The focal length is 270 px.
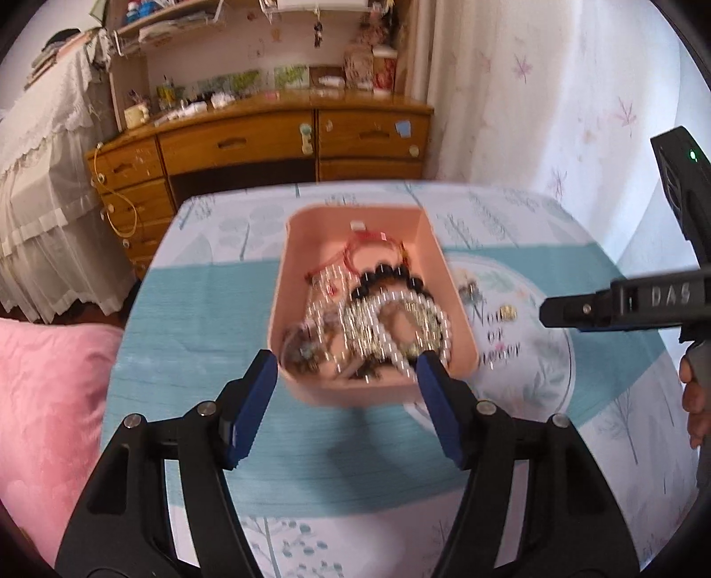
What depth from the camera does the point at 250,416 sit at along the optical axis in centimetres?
7.7

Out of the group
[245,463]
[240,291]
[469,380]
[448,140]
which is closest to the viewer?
[245,463]

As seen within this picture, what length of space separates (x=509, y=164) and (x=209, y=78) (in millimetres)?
1227

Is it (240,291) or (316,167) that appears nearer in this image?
(240,291)

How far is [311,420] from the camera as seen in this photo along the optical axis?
16.0 cm

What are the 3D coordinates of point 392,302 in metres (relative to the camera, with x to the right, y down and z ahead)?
(0.033, 0.018, 0.205)

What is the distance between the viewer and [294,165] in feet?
2.46

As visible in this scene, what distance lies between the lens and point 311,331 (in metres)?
0.19

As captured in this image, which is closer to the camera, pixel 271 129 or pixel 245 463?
pixel 245 463

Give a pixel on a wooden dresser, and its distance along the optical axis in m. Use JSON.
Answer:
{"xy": [267, 142], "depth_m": 0.683}

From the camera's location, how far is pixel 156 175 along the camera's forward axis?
67.2 centimetres

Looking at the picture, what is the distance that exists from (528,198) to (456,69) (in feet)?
1.32

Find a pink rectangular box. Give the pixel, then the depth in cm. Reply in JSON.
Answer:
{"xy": [427, 249], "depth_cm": 24.2}

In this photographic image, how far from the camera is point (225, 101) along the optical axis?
63.9 centimetres

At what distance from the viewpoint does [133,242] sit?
31.95 inches

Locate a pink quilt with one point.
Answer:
(45, 400)

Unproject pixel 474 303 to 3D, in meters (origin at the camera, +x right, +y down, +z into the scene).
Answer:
(0.117, 0.023, 0.236)

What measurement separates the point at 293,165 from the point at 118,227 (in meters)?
0.72

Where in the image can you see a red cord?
(369, 249)

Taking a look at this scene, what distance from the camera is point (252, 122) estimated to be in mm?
631

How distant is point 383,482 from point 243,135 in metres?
0.81
